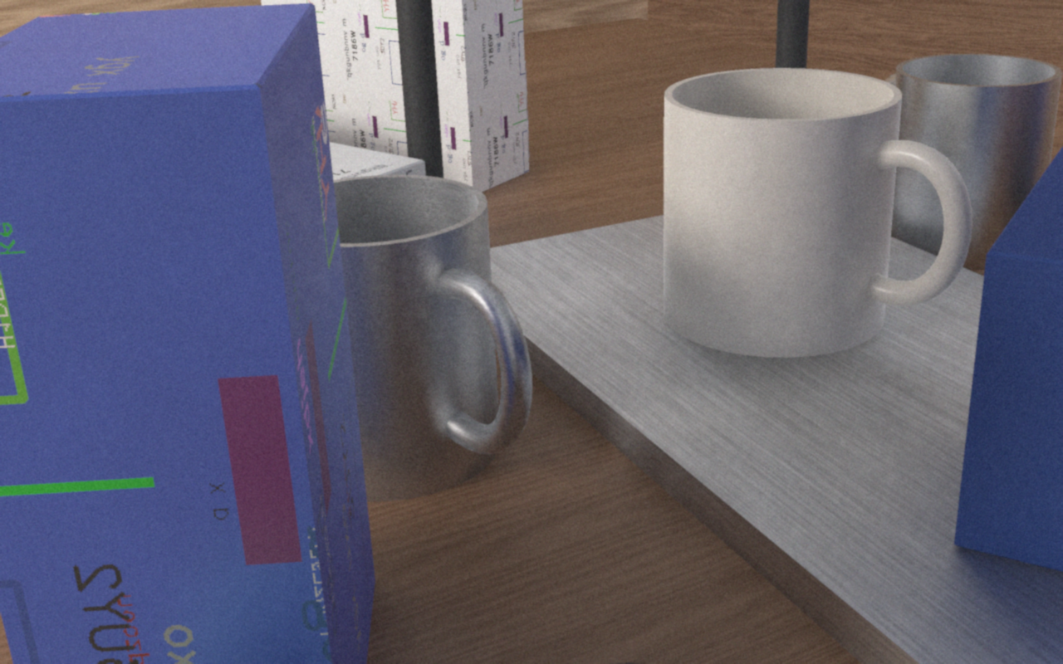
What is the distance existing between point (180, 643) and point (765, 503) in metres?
0.191

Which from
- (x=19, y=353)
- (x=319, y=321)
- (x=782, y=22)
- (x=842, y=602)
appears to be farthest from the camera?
(x=782, y=22)

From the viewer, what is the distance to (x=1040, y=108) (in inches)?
23.02

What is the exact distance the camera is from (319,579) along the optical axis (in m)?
0.273

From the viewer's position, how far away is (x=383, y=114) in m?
0.769

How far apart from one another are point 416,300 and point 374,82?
388 millimetres

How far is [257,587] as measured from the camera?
273 millimetres

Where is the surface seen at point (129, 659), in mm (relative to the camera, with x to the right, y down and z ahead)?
(-89, 72, 278)

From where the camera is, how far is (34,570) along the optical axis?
0.268 m

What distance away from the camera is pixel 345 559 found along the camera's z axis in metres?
0.316

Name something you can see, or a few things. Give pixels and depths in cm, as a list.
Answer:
- mug (792, 210): 46.8 cm

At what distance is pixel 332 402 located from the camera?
0.309 meters

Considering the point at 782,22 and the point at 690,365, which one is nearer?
the point at 690,365

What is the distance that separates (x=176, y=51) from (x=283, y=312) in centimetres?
6.3

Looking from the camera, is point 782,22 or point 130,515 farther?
point 782,22

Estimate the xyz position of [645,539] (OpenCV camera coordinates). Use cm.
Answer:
(3.7, 6.7, 40.5)

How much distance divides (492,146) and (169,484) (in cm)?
51.8

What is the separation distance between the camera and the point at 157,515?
0.867 feet
